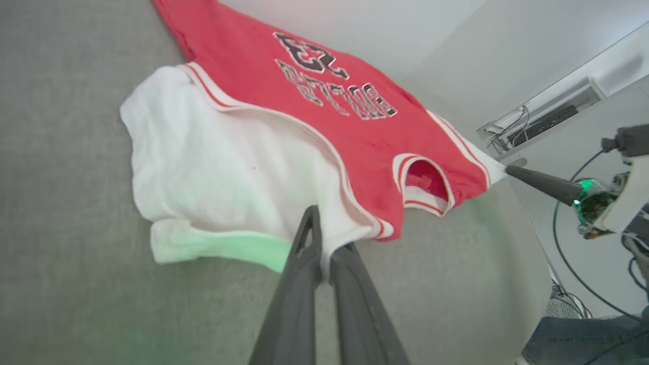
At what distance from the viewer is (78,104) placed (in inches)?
6.34

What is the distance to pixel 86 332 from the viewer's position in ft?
0.367

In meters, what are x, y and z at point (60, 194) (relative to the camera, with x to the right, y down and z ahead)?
(-0.145, 0.010, 0.132)

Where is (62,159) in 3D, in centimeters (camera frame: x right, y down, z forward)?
(-15.3, -1.0, 14.0)

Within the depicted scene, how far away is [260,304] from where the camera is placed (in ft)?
0.507

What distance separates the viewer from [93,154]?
15.0 cm

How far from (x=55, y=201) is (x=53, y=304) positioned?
0.054 meters

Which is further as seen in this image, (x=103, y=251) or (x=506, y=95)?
(x=506, y=95)

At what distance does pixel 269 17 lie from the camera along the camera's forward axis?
390mm

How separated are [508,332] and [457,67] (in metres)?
0.594

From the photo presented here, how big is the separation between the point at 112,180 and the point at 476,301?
348 millimetres

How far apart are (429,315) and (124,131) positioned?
0.947 feet

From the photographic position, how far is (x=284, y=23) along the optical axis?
404mm

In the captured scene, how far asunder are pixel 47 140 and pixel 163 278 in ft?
0.357

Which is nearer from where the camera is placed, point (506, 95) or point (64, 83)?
point (64, 83)

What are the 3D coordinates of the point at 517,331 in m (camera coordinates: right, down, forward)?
(0.236, 0.189, 0.292)

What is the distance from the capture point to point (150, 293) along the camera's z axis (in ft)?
0.430

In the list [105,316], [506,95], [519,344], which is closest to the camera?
[105,316]

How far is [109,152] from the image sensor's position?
0.155 m

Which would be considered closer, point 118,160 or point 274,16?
point 118,160

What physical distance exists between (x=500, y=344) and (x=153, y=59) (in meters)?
0.448

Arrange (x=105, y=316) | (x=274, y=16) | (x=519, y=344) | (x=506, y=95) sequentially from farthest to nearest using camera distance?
(x=506, y=95)
(x=274, y=16)
(x=519, y=344)
(x=105, y=316)

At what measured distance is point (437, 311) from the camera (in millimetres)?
236
